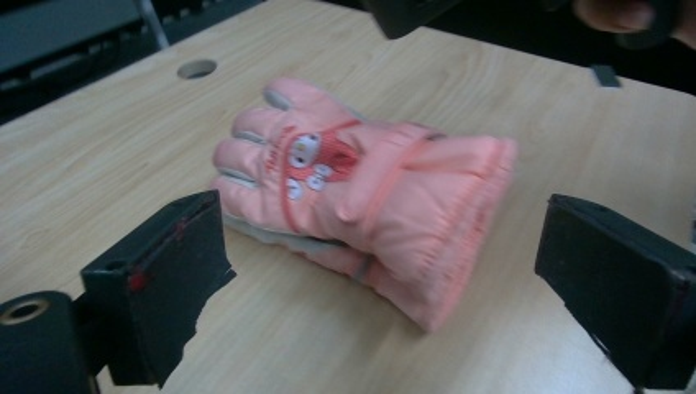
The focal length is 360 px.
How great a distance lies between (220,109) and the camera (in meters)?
0.387

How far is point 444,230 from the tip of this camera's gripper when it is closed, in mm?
68

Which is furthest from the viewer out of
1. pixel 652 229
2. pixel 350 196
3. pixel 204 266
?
pixel 652 229

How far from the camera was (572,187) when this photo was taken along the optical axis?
0.289 meters

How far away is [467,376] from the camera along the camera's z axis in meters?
0.200

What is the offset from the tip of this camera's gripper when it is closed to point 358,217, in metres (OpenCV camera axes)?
(-0.004, 0.003, 0.076)

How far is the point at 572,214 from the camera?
81 mm

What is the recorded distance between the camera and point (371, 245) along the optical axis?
0.629ft

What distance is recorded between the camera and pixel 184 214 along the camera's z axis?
78 mm

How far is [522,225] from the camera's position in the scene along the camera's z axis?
0.877ft

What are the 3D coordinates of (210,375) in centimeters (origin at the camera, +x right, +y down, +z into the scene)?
(-8.0, 10.3, 20.6)

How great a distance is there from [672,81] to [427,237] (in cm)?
43.9

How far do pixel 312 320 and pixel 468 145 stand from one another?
141mm

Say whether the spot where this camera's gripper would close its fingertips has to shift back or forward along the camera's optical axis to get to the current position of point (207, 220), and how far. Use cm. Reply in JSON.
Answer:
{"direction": "back", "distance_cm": 2.9}

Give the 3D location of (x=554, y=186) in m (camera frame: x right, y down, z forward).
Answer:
(0.170, -0.009, 0.292)

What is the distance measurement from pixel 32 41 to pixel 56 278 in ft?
4.945

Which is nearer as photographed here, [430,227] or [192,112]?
[430,227]

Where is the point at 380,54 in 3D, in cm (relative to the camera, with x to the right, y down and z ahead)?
(4.1, -18.2, 45.4)

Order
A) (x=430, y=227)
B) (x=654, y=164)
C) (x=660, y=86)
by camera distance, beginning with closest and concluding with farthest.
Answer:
(x=430, y=227), (x=654, y=164), (x=660, y=86)

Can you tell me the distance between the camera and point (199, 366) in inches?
8.26

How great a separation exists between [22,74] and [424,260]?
2086 millimetres

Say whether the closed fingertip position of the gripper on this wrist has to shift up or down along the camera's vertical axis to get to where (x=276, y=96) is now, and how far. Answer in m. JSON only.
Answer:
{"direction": "up", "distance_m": 0.077}

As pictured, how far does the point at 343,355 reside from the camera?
0.211 m

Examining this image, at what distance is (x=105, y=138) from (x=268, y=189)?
0.819 feet

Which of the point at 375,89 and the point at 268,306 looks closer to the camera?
the point at 268,306

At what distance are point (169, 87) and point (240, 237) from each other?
25.7 centimetres

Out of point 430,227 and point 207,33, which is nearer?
point 430,227
